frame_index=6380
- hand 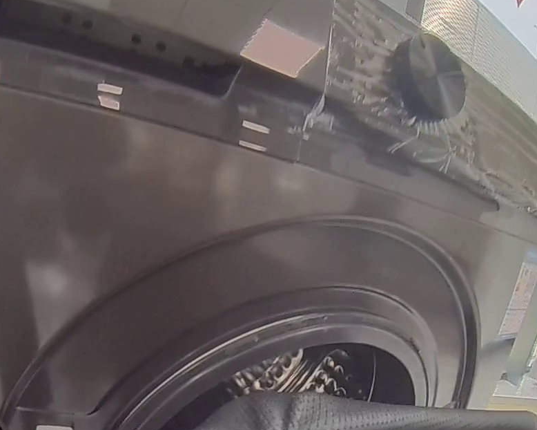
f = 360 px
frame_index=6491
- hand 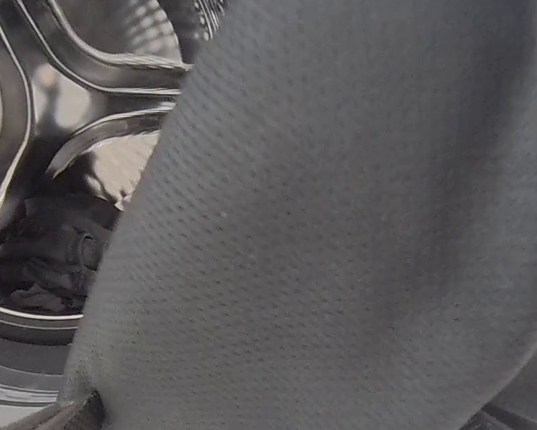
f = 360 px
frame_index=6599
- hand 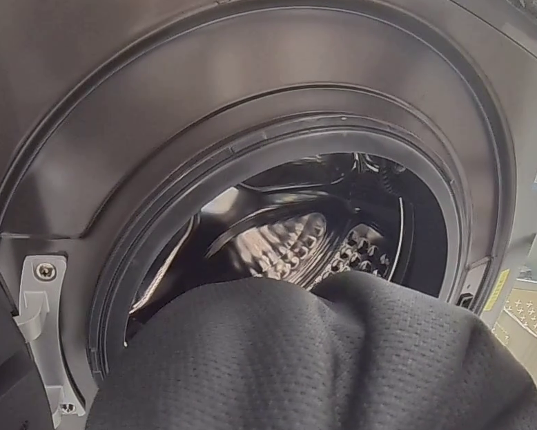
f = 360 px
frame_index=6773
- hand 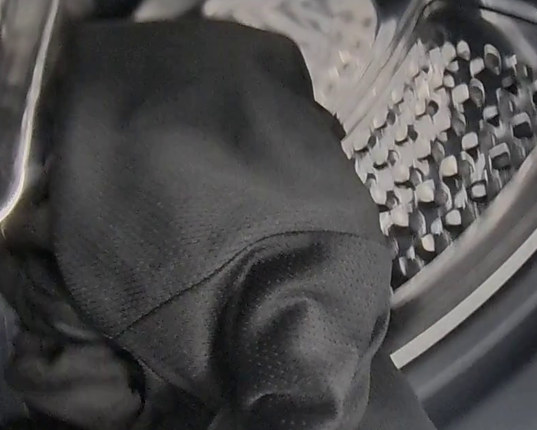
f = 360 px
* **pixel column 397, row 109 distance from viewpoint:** 32.0 cm
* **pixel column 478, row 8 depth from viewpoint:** 25.9 cm
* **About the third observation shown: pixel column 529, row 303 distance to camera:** 74.7 cm
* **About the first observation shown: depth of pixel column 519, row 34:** 121.9 cm
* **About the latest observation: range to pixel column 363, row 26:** 29.9 cm
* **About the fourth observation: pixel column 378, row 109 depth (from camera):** 33.3 cm
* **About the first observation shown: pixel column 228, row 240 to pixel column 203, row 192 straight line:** 3.0 cm
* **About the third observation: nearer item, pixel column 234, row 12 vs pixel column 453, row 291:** Pixel column 234, row 12
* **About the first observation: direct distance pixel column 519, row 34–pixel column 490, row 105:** 144.9 cm
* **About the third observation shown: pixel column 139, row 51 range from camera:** 14.3 cm
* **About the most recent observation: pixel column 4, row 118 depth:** 19.8 cm
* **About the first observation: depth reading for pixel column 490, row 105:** 26.2 cm
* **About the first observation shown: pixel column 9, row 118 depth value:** 13.0 cm
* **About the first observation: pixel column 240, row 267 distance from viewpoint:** 19.5 cm
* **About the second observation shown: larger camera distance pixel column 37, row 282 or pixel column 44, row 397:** Pixel column 37, row 282
